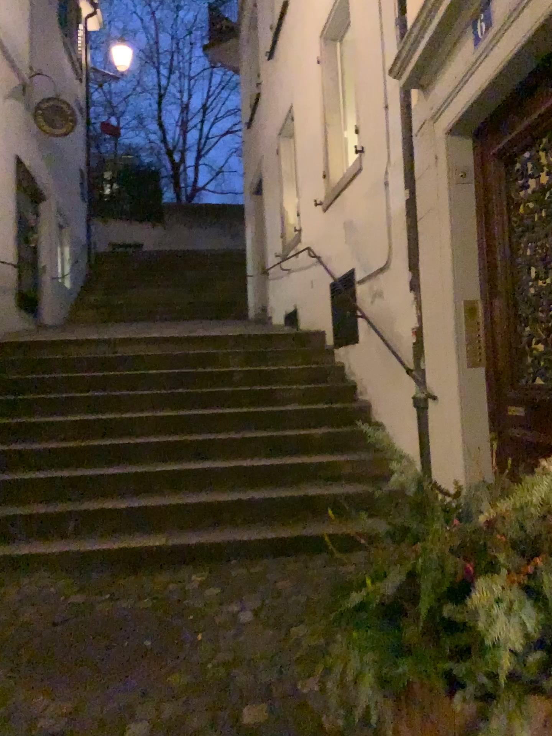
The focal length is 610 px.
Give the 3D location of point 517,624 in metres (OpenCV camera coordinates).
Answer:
(0.40, 0.43, 1.00)

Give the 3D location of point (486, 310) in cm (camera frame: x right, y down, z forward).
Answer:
(98, -23, 286)

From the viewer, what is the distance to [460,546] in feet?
4.04

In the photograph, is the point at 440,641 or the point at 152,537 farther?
the point at 152,537

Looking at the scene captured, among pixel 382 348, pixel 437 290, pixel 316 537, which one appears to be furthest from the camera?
pixel 382 348

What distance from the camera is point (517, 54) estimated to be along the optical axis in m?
2.33

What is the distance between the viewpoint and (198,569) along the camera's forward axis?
327 centimetres

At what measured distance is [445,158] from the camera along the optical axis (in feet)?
10.0

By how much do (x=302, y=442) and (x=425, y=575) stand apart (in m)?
3.22

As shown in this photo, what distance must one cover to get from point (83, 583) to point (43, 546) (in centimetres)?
45

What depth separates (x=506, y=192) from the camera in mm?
2725

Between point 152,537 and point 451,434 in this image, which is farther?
point 152,537

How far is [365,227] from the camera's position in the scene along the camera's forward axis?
463cm

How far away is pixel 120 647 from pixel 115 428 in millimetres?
2302

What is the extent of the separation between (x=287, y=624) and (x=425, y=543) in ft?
5.14

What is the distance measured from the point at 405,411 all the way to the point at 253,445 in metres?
1.17

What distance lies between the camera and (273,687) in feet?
6.97

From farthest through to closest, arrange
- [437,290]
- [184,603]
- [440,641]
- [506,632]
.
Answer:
[437,290] → [184,603] → [440,641] → [506,632]

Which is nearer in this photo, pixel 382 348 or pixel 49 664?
pixel 49 664

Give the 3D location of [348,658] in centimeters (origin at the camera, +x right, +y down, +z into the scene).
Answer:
(14, 59, 121)

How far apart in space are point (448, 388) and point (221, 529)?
5.18 feet

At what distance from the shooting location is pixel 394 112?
3.85 m

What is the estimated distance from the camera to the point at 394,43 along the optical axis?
12.3 ft
